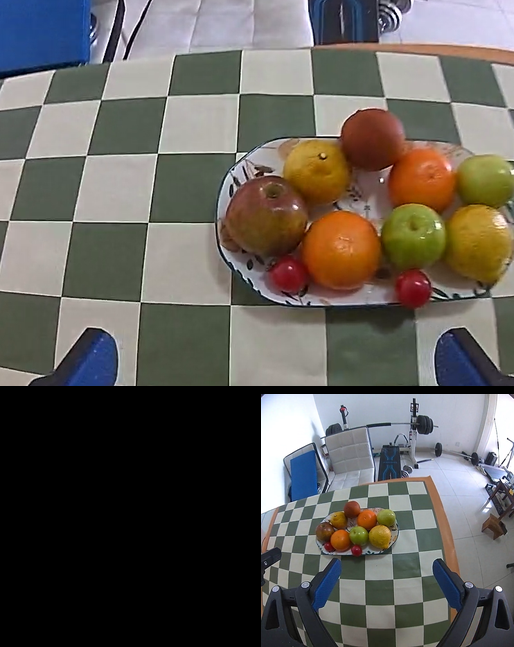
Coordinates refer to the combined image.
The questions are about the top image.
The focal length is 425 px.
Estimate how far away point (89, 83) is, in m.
0.45
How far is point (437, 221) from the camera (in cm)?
31.8
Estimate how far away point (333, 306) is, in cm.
32.5
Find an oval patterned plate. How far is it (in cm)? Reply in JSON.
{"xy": [243, 269], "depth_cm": 33.9}
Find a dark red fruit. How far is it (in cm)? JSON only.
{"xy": [372, 138], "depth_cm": 34.3}
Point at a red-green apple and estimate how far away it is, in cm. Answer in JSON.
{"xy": [267, 214], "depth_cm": 31.6}
